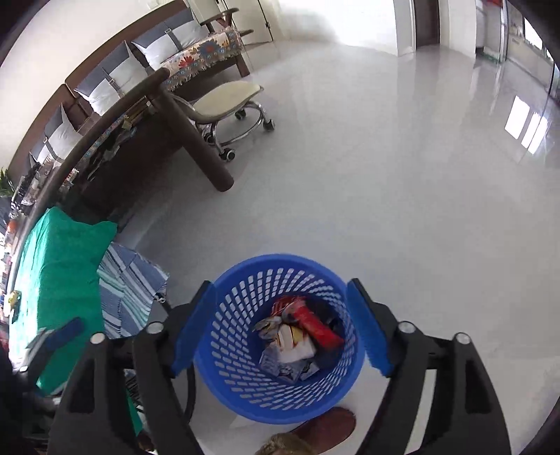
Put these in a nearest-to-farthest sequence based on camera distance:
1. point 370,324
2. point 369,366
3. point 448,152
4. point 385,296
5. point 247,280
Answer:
point 370,324, point 247,280, point 369,366, point 385,296, point 448,152

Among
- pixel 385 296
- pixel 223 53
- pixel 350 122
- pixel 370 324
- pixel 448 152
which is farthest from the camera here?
pixel 223 53

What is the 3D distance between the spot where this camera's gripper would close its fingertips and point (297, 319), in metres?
0.312

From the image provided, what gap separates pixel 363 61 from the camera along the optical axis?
107.1 centimetres

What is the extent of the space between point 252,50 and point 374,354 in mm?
2659

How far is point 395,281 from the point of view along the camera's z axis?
47.5cm

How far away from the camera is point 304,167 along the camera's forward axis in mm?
710

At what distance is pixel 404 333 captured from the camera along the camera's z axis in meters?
0.064

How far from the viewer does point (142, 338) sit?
6.1 cm

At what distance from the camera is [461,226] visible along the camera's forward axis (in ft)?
1.556

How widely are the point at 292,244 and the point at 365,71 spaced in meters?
1.211

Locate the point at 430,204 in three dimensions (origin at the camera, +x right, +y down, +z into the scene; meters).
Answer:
(0.458, -0.081, 0.534)

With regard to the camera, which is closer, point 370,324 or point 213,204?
point 370,324

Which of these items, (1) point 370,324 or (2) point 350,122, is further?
(2) point 350,122

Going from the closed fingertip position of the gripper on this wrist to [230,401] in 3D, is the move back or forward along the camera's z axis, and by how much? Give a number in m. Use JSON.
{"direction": "forward", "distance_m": 0.099}

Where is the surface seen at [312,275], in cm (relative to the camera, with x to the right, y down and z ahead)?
(5.0, 6.8, 32.3)

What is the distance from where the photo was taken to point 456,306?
0.391 meters

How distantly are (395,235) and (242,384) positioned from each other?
0.509 metres

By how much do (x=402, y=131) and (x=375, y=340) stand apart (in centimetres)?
89.0

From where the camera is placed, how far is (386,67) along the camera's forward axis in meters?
0.988

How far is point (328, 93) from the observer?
3.013 ft

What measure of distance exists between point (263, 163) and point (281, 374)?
0.673 meters

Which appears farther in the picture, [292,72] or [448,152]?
[292,72]

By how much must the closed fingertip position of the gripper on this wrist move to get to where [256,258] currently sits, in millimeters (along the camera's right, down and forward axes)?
(-35, 4, 191)

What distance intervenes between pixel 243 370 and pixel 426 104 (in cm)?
126.6

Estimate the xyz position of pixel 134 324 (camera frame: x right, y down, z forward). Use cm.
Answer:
(-33.9, 21.7, 38.4)

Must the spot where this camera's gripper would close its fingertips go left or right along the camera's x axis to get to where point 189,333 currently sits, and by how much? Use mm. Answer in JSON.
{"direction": "left", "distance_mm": 38}
